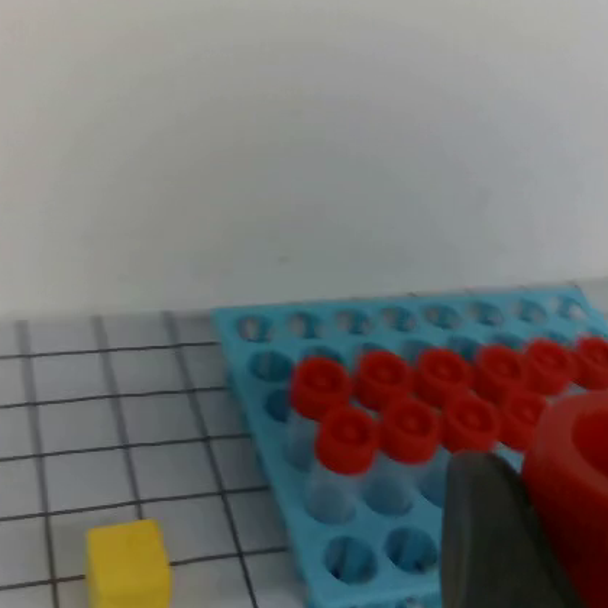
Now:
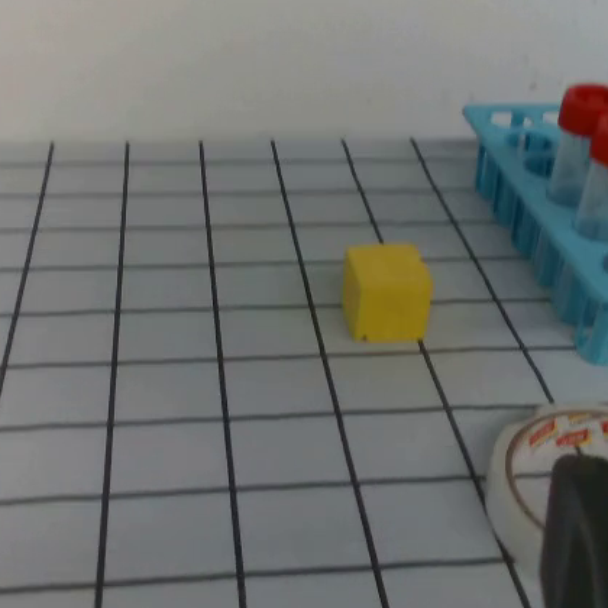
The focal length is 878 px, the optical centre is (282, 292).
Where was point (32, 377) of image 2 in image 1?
out of view
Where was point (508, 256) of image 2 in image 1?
[253, 488]
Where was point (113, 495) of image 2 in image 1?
out of view
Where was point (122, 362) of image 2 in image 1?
out of view
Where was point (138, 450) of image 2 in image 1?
out of view
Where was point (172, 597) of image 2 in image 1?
out of view
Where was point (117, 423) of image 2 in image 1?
out of view
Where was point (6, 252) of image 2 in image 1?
out of view
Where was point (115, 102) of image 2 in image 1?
out of view
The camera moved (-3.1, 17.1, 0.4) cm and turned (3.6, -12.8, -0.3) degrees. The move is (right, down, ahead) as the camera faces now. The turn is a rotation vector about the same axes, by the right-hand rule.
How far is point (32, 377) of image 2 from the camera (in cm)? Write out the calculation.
Same point in image 1: out of view, so can't triangulate
Depth ~ 40.4 cm
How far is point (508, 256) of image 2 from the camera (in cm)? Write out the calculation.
Same point in image 1: (253, 488)
Lens distortion: small
Without the rotation = (253, 488) rotated by (-3.6, 12.8, 0.3) degrees = (451, 551)
Parallax in y = 551 - 256 = 295 px
Pixels from centre = 551 - 292 = 259 px
Depth = (focal length * move down - pixels from centre * move ahead) / parallax = (878 * 17.1 - 259 * 0.4) / 295 = (15013.8 - 103.6) / 295 = 14910.2 / 295 = 50.5 cm
